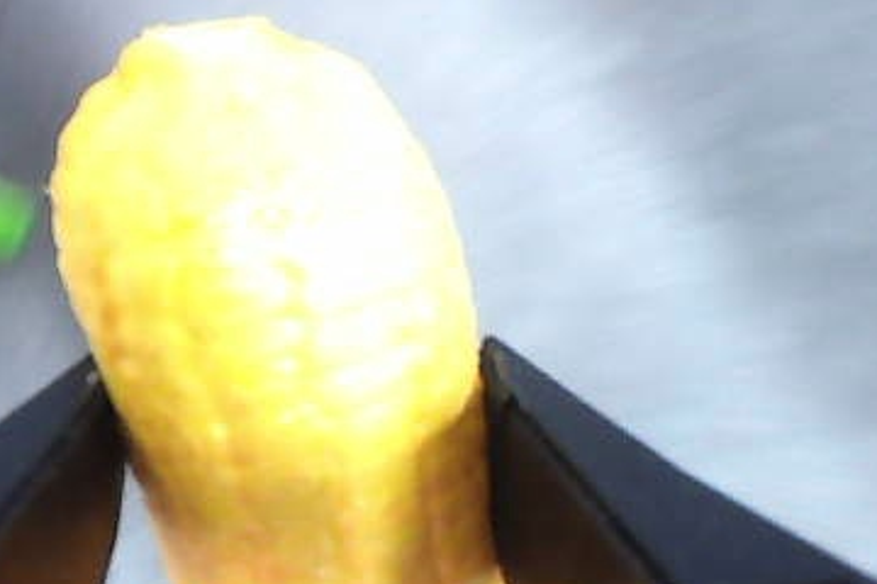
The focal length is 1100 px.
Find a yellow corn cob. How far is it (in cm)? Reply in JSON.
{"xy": [261, 254], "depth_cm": 12.9}
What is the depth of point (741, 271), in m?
0.378
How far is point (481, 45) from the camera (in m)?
0.383
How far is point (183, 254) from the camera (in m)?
0.130
